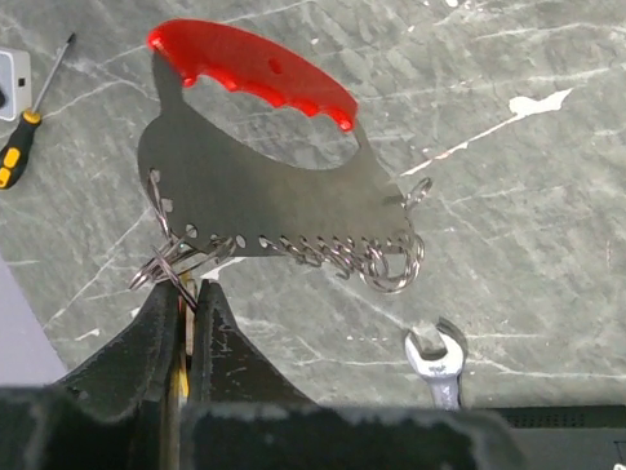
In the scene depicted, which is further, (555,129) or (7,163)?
(7,163)

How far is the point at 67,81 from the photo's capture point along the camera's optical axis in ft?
1.675

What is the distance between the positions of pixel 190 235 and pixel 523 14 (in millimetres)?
293

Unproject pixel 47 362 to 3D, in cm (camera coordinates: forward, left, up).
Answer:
(64.5, 32.6, -15.7)

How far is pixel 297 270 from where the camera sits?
0.476 meters

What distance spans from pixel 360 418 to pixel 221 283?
1.598 feet

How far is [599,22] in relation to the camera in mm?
343

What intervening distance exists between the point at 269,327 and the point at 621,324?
10.32 inches

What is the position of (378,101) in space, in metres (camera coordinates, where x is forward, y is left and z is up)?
(0.404, -0.045, 0.094)

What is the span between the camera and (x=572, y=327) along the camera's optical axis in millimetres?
405

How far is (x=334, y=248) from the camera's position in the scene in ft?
0.612

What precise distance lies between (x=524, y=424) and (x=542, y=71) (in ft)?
0.781

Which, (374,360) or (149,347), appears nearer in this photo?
(149,347)

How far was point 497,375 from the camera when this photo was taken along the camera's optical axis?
0.437 m

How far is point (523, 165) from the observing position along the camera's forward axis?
15.08 inches

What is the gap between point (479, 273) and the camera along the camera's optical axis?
0.417 meters

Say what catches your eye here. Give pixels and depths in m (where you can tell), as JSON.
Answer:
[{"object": "red curved strip", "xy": [254, 67]}, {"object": "keyring", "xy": [168, 267]}, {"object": "yellow-handled screwdriver", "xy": [18, 154], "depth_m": 0.542}]

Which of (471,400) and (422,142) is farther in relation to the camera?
(471,400)
